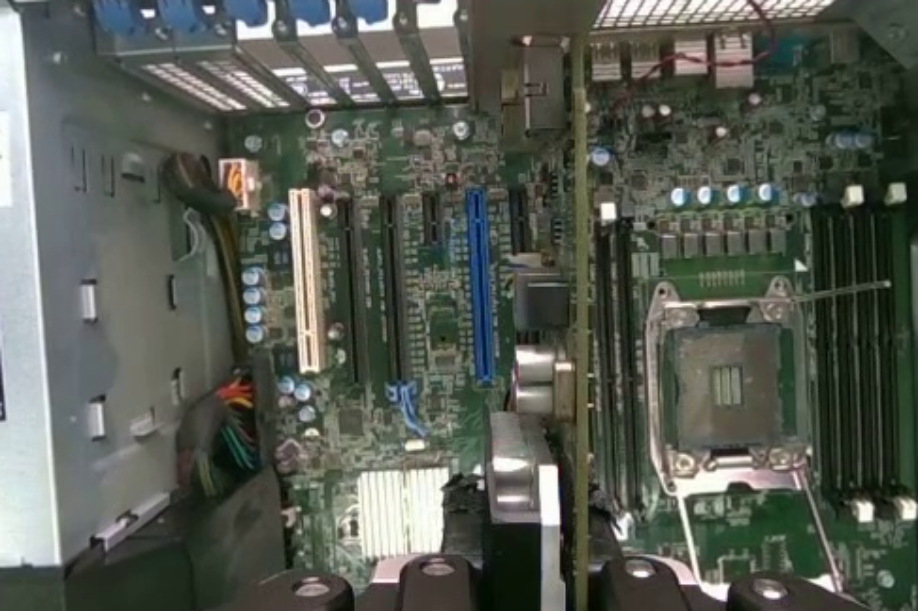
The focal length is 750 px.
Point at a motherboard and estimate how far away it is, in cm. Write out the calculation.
Position in the image: (751, 368)
Edge pixels: (258, 350), (908, 325)
Span in the image = sqrt((908 - 258)**2 + (350 - 325)**2) = 650 px
Real span ~ 31.3 cm
Distance = focal length * real span / span in the image = 750 * 31.3 / 650 = 36.1 cm
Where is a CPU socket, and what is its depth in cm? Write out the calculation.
Position in the image: (726, 396)
Edge pixels: (722, 301), (731, 482)
Span in the image = sqrt((731 - 722)**2 + (482 - 301)**2) = 181 px
Real span ~ 8.6 cm
Distance = focal length * real span / span in the image = 750 * 8.6 / 181 = 35.6 cm
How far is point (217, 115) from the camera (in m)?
0.349
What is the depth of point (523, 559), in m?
0.111
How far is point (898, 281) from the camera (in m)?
0.355
